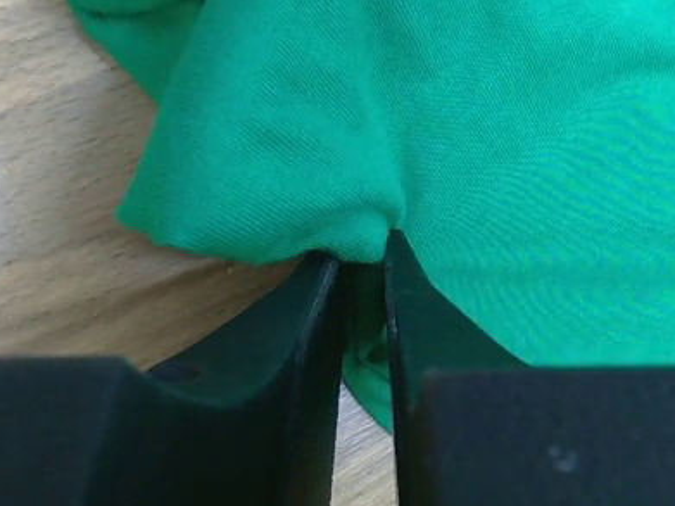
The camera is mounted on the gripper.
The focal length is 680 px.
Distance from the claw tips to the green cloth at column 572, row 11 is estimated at three inches.
